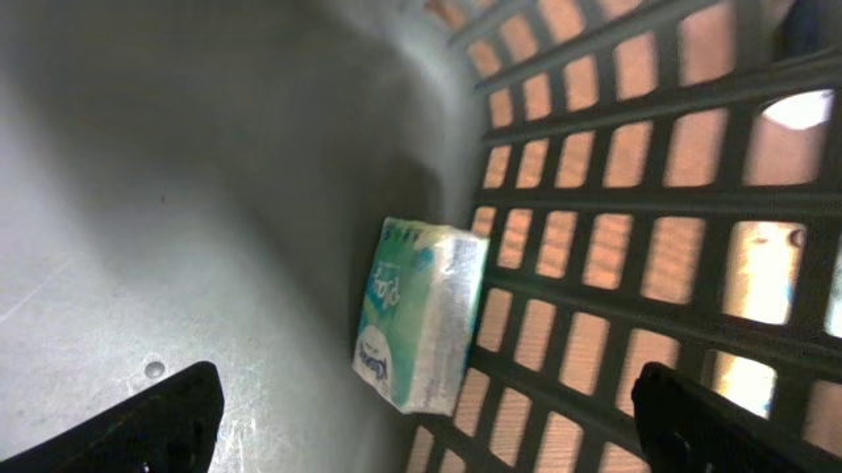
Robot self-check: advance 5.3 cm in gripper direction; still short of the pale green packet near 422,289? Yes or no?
Yes.
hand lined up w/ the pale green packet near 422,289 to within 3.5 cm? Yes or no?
Yes.
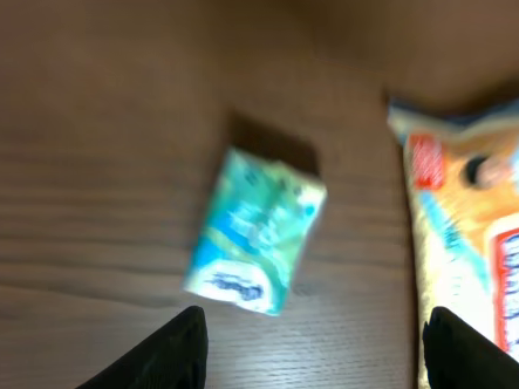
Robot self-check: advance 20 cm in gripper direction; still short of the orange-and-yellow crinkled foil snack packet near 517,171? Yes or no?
No.
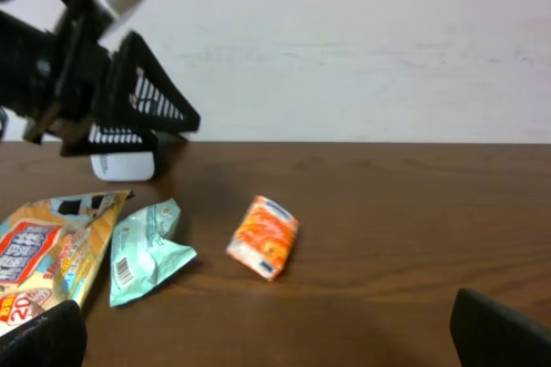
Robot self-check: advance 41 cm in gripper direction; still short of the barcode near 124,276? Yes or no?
No.
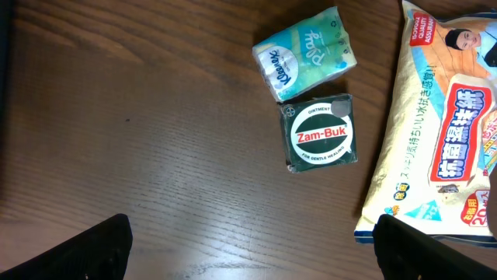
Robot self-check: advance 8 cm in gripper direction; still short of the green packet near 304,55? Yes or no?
Yes.
